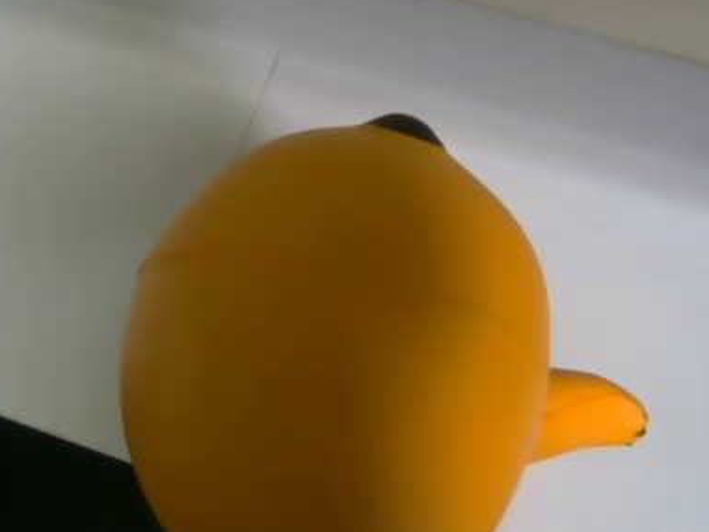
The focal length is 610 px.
What depth would a depth sensor at the camera report for the surface at (661, 263)? Use centimeters.
Answer:
Close to 20.5cm.
What depth would a depth sensor at the camera report for the surface at (693, 88)? Use centimeters.
Answer:
Close to 23.2cm.
What depth would a depth sensor at the camera report for the surface at (402, 508)? Use centimeters.
Answer:
Close to 6.7cm.
What depth would a depth sensor at the camera report for the surface at (397, 53)? Use centimeters.
Answer:
Close to 22.9cm.
What depth would a depth sensor at the camera report for the surface at (95, 203)? Use centimeters.
Answer:
Close to 19.7cm.
